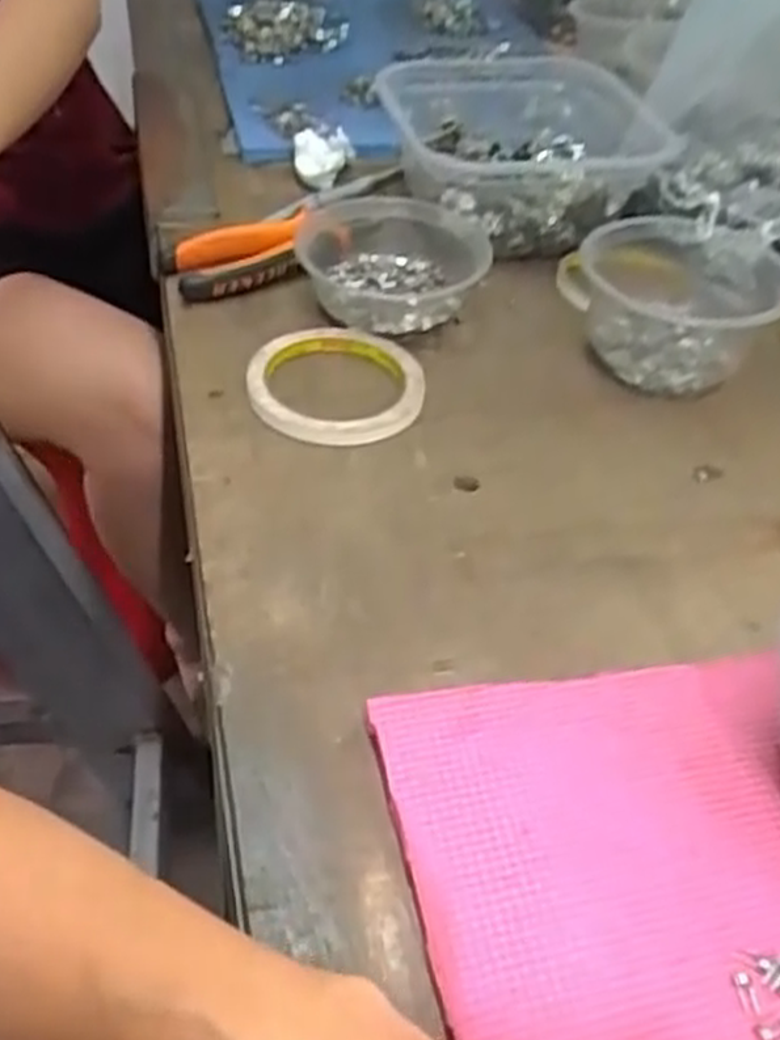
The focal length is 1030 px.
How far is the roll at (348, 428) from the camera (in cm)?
57.6
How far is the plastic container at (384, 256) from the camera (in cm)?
63.2
